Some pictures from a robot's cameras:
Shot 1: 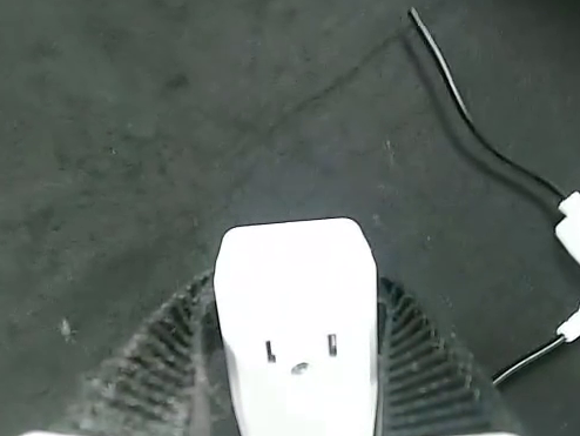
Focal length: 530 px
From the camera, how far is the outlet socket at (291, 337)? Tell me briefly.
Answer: Close to 4.4 inches.
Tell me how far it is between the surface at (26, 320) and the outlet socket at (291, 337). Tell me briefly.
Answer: Straight line: 7.6 inches.
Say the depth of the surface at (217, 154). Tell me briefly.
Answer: Its depth is about 10.9 inches.
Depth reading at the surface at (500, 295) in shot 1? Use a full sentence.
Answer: The camera is 10.4 inches from the surface at (500, 295) in shot 1.
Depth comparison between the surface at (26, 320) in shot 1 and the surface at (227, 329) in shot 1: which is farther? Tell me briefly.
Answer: That's the surface at (26, 320) in shot 1.
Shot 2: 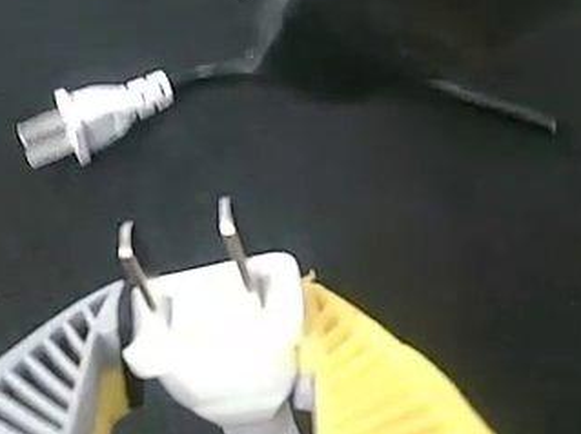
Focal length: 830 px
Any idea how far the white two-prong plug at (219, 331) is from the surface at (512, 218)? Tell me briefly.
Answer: Estimated: 5.5 inches.
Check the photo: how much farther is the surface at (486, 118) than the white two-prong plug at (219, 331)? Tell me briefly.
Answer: Just about 5.6 inches.
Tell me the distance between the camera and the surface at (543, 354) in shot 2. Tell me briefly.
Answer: That's 8.2 inches.
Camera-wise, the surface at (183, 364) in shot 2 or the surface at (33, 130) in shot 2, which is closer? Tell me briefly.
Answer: The nearer one is the surface at (183, 364) in shot 2.
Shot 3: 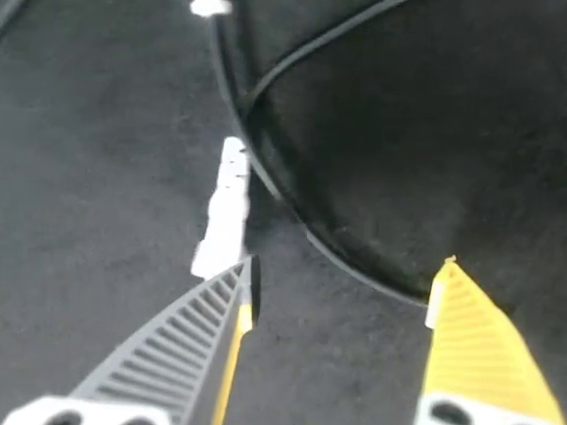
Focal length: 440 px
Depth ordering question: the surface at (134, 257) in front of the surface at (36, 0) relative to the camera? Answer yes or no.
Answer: no
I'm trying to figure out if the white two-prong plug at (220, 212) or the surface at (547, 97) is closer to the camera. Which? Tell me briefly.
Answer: Closer: the surface at (547, 97)
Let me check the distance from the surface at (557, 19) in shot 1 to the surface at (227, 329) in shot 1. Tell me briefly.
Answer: That's roughly 11.3 inches.
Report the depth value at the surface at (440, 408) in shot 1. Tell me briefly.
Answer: About 3.5 inches.
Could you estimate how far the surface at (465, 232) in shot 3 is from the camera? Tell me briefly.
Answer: Close to 5.0 inches.
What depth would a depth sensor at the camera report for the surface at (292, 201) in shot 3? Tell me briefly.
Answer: Looks like 5.3 inches.
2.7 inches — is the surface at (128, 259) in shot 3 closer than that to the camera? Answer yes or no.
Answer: no
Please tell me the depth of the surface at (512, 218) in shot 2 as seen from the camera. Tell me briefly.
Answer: Roughly 9.1 inches from the viewpoint.
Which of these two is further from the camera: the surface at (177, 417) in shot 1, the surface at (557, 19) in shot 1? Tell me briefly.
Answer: That's the surface at (557, 19) in shot 1.
